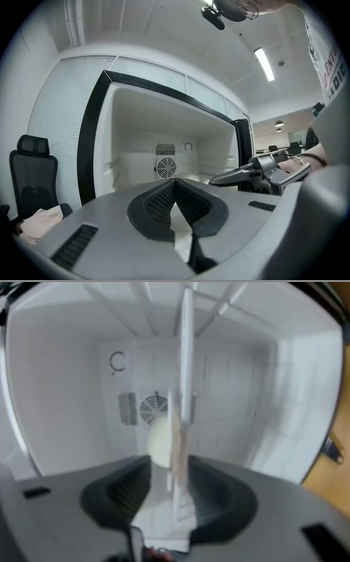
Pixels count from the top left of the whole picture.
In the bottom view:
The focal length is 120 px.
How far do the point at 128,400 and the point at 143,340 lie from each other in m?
0.149

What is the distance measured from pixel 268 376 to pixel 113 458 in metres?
0.460

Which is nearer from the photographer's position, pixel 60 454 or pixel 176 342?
pixel 60 454

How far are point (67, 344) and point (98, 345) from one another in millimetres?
99

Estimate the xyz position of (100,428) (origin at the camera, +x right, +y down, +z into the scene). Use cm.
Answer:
(-18.1, 2.0, 26.2)

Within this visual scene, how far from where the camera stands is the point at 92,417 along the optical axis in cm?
22.8

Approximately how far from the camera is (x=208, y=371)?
25.7 centimetres

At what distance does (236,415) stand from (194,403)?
0.125m

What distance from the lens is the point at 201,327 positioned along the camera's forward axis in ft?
0.503

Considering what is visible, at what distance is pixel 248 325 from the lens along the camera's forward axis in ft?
0.397

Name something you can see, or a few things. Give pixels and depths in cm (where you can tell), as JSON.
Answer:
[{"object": "plate", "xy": [184, 381], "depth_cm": 10.7}, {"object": "food", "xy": [160, 441]}]

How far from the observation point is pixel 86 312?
0.075 meters

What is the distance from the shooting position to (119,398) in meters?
0.276

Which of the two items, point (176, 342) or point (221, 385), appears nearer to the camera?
point (176, 342)

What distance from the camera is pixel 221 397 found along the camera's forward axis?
28.7 centimetres

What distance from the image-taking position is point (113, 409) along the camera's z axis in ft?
0.944

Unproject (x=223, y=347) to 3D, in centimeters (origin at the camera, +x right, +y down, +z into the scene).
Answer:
(11.6, -16.8, 23.2)
